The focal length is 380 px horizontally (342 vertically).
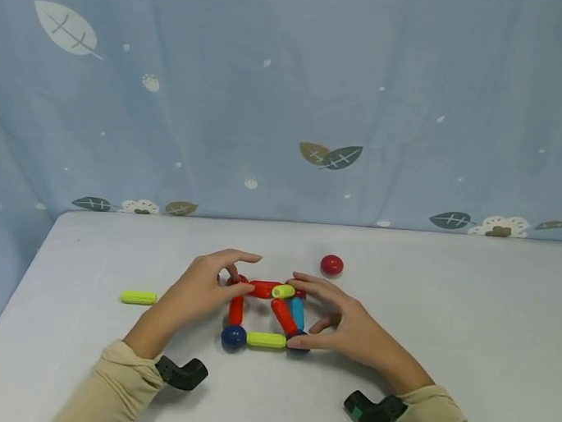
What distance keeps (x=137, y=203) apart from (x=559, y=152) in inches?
25.26

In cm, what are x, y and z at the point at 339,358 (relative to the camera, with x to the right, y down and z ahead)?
(7.4, 21.5, 54.8)

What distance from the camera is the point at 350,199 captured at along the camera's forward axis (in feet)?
2.13

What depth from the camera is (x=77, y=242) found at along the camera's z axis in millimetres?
621

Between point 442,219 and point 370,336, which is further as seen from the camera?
point 442,219

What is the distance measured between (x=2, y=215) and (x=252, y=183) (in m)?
0.40

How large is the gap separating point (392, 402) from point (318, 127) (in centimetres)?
37.4

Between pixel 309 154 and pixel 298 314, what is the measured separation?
0.25 meters

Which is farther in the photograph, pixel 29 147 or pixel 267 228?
pixel 267 228

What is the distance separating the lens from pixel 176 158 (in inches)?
22.13

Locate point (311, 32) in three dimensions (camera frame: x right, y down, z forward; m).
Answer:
(0.034, -0.217, 0.409)

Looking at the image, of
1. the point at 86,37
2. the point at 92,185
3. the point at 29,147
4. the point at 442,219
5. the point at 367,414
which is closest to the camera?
the point at 86,37

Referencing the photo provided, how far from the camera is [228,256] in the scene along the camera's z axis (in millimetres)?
505

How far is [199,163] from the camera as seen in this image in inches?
22.49

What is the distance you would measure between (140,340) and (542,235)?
0.69m

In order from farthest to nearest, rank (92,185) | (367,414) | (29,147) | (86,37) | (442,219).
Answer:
(442,219)
(92,185)
(29,147)
(367,414)
(86,37)

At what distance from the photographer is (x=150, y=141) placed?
1.760ft

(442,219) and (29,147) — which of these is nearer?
(29,147)

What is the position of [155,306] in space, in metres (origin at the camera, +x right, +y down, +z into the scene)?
(-0.152, 0.129, 0.455)

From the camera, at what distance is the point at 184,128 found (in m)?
0.51

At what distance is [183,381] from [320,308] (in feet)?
0.77

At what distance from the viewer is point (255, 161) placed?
1.859 ft

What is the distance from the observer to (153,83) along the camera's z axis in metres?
0.46
